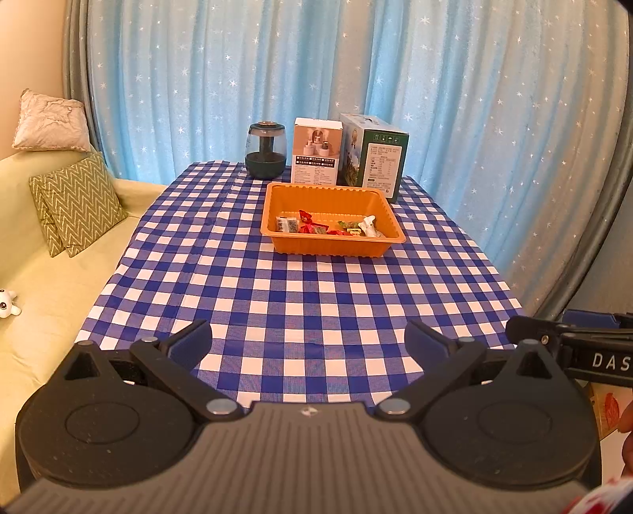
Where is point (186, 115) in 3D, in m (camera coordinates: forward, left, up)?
(1.088, 0.524, 0.577)

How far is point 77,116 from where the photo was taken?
3.321 feet

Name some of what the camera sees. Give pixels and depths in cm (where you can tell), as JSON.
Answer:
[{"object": "orange tray", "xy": [277, 205]}, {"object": "checked tablecloth", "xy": [300, 300], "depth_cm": 45.1}]

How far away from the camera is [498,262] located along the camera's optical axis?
3.989 feet

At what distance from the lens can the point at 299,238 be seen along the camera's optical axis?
1.725 feet

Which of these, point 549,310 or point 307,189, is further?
point 549,310

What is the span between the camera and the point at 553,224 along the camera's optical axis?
3.350ft

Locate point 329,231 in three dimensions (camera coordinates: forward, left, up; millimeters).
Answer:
(613, -41, 41)

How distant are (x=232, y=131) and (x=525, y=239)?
1.432m

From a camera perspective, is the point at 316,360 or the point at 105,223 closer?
the point at 316,360

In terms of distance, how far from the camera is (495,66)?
0.755m

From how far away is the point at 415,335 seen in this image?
115 mm

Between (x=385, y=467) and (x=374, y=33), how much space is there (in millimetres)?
1138

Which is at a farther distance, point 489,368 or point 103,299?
point 103,299

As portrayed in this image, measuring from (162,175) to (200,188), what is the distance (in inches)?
26.03

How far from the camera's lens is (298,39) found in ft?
2.885

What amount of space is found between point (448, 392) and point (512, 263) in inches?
60.07

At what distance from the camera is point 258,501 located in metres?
0.034
